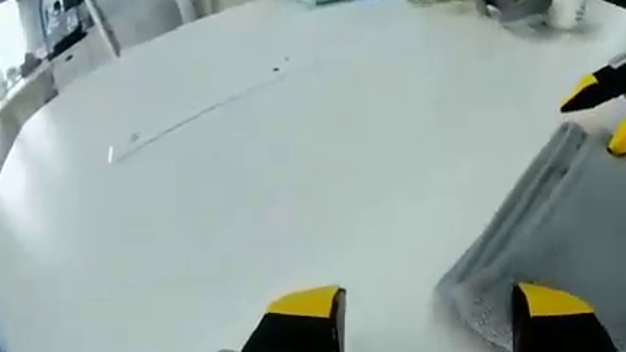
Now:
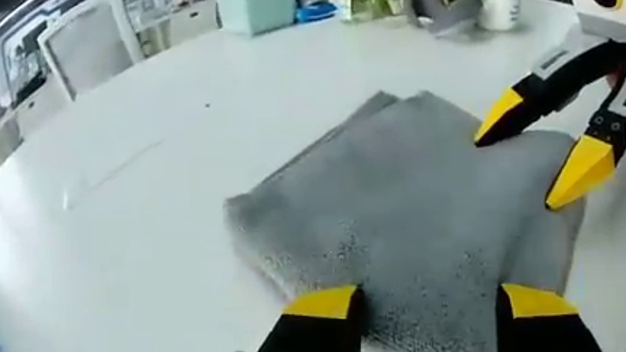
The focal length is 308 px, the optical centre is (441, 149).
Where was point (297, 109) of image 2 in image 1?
[372, 83]
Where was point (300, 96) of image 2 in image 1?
[374, 71]
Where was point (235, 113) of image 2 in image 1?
[304, 80]
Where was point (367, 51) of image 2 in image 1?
[437, 33]
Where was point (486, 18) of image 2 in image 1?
[553, 15]
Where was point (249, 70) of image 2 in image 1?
[315, 38]
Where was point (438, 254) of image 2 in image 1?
[535, 242]
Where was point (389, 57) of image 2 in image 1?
[459, 42]
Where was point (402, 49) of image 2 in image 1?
[472, 36]
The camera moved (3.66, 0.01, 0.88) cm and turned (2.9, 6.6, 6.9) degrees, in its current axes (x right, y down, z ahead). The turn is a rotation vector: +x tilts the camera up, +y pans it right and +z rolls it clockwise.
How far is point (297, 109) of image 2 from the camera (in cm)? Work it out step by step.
Same point in image 1: (372, 83)
Lens distortion: too large to triangulate
Depth ≈ 30.2 cm
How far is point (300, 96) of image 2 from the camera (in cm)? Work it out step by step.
Same point in image 1: (374, 71)
Lens distortion: too large to triangulate
Depth ≈ 32.8 cm
